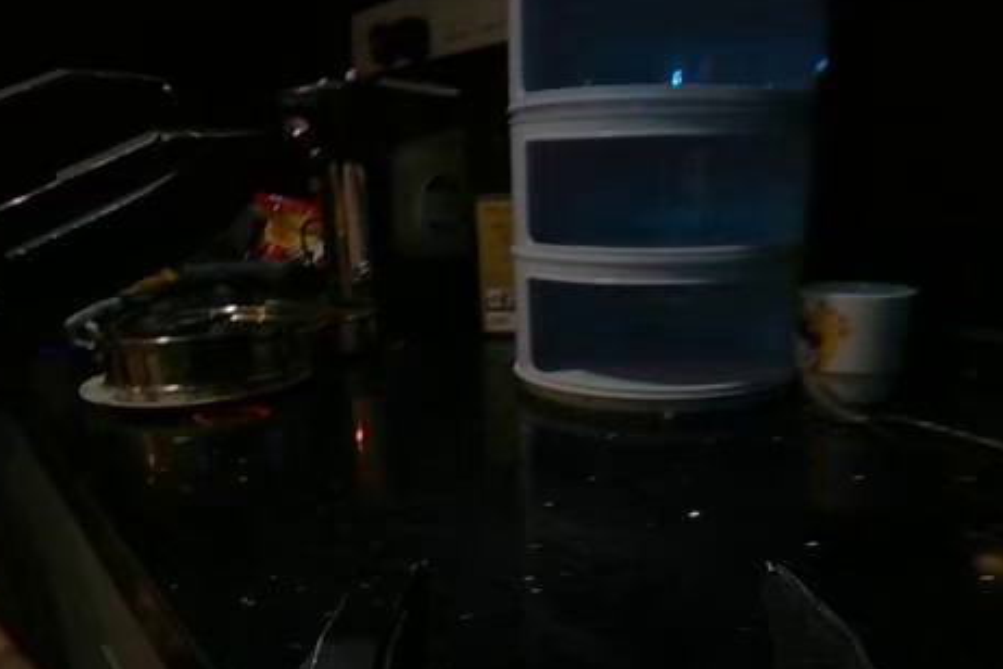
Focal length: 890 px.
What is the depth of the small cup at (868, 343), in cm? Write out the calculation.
Real span ≈ 6.9 cm
Edge pixels: (806, 343), (904, 343)
Apparent span = 904 - 806 = 98 px
Depth = focal length · real span / apparent span = 890 · 6.9 / 98 = 62.7 cm
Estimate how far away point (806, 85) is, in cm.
64.3
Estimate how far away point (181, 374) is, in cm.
71.3
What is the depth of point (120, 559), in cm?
44.3
